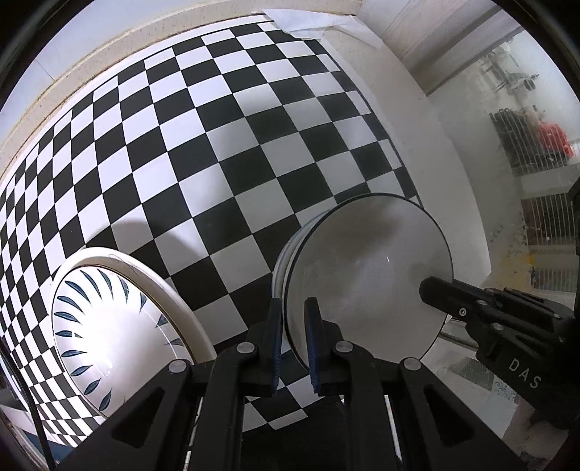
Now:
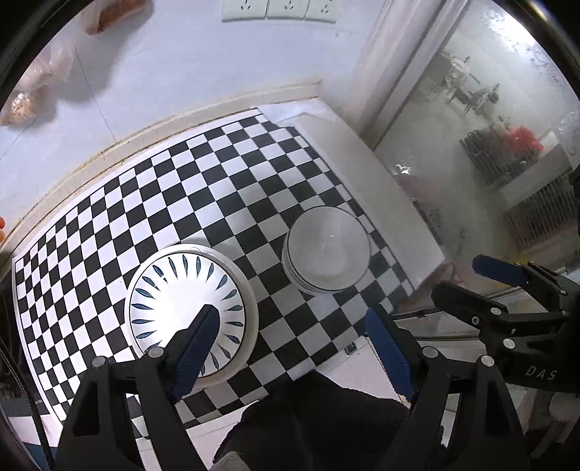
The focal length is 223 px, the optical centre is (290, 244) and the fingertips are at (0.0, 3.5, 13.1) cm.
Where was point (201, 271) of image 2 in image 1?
[131, 297]
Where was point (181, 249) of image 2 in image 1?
[96, 260]
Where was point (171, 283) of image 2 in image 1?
[95, 305]
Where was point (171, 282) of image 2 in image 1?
[95, 304]
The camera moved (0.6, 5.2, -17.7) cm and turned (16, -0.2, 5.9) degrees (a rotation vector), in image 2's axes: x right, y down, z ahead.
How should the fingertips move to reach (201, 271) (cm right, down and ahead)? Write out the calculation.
In image 1: (131, 297)
Lens distortion: large, but it has little effect on this depth
Corrected for the turn = (131, 297) rotated by (-16, 0.2, -5.9) degrees = (122, 388)
Disparity in y = 388 - 271 = 117 px
Pixels from centre = 388 - 244 = 144 px
Depth = (focal length * move down - pixels from centre * move ahead) / disparity = (223 * 5.2 - 144 * (-17.7)) / 117 = (1159.6 - (-2548.8)) / 117 = 3708.4 / 117 = 31.7 cm
Right of the camera ~ -13.5 cm
Down from the camera ~ 4.1 cm
Offset = (right, down, depth) - fingertips = (-13.5, 4.1, 31.7) - (0.0, 3.5, 13.1) = (-13.5, 0.6, 18.6) cm
Is that point where the fingertips would close? no
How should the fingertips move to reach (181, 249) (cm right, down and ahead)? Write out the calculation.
In image 1: (96, 260)
Lens distortion: large, but it has little effect on this depth
Corrected for the turn = (96, 260) rotated by (-16, 0.2, -5.9) degrees = (89, 347)
Disparity in y = 347 - 249 = 98 px
Pixels from centre = 347 - 244 = 103 px
Depth = (focal length * move down - pixels from centre * move ahead) / disparity = (223 * 5.2 - 103 * (-17.7)) / 98 = (1159.6 - (-1823.1)) / 98 = 2982.7 / 98 = 30.4 cm
Right of the camera ~ -16.2 cm
Down from the camera ~ 0.8 cm
Offset = (right, down, depth) - fingertips = (-16.2, 0.8, 30.4) - (0.0, 3.5, 13.1) = (-16.2, -2.7, 17.3) cm
Is that point where the fingertips would close? no
